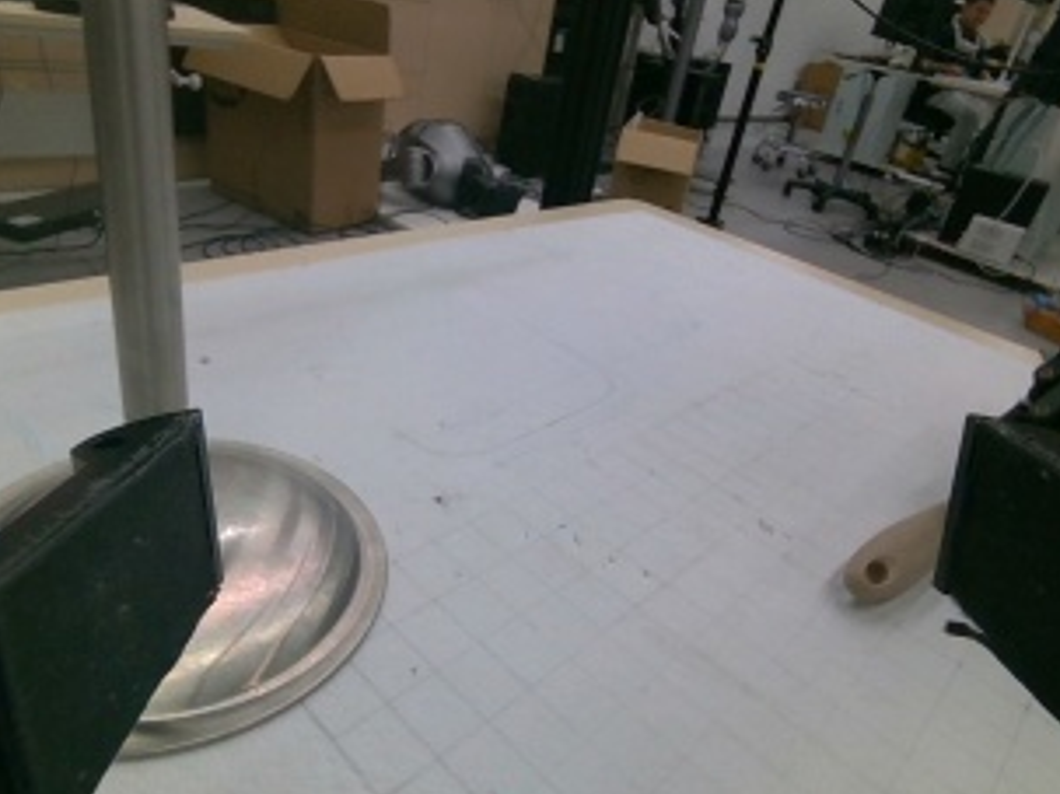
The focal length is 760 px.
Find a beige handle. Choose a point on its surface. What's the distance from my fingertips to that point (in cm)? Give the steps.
Where the fingertips would meet: at (565, 452), depth ≈ 11.4 cm
Beige handle: at (893, 561), depth ≈ 30.0 cm
Ahead = object depth - fingertip depth = 30.0 - 11.4 = 18.6 cm
Right of the fingertips ≈ 14.7 cm
Down from the fingertips ≈ 5.6 cm
Total distance = √(ahead² + right² + down²) = √(18.6² + 14.7² + 5.6²) = 24.4 cm
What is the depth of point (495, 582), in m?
0.285
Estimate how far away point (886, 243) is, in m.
3.342
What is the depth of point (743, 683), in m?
0.261
